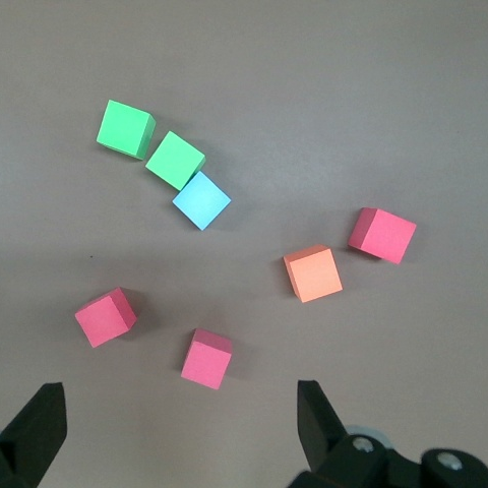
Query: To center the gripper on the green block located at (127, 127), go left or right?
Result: left
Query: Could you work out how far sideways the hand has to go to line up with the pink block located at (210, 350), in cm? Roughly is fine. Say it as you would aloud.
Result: right two centimetres
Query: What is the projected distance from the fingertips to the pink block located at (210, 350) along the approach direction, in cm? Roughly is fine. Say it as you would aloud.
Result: thirty-nine centimetres
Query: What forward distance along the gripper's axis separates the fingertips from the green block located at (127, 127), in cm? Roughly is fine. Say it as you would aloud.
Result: forty centimetres
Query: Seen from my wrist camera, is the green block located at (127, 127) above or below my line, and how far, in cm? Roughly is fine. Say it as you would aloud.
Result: up eighteen centimetres
